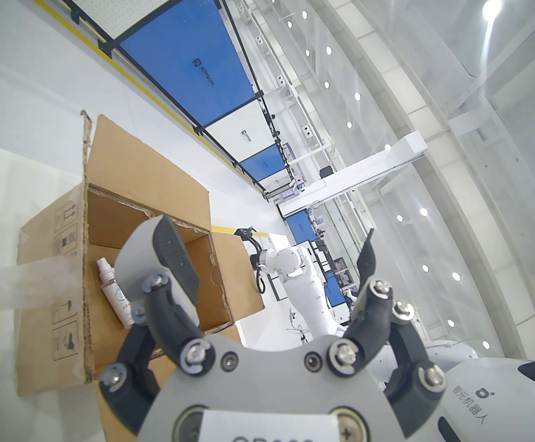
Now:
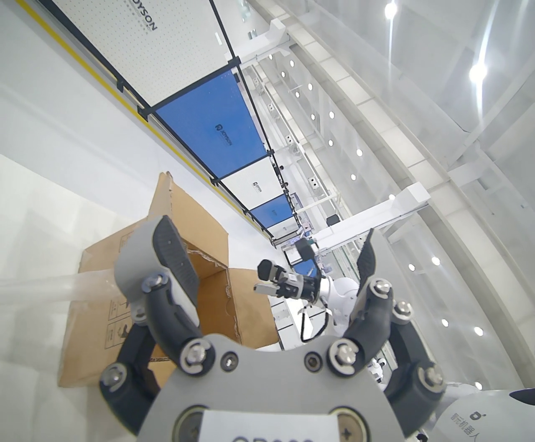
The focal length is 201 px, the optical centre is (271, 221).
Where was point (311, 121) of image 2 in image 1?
[305, 58]
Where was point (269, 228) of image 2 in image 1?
[261, 181]
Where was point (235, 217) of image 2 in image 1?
[224, 171]
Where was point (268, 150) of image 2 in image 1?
[257, 92]
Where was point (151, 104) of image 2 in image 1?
[113, 36]
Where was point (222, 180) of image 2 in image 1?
[207, 128]
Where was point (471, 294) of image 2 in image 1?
[454, 244]
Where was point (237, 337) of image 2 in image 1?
[226, 308]
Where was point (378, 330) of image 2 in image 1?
on the gripper
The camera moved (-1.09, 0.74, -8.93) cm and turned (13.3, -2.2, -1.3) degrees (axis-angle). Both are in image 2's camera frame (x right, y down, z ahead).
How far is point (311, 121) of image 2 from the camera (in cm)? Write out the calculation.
Match in image 1: (305, 58)
Lens distortion: too large to triangulate
Depth ≈ 823.8 cm
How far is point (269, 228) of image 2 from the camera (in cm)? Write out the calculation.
Match in image 1: (261, 181)
Lens distortion: small
Corrected for the turn = (261, 181) rotated by (-13.3, 2.2, 1.3) degrees = (269, 228)
Shift in x = 269 − 269 = 0 px, too small to triangulate
Depth ≈ 540.0 cm
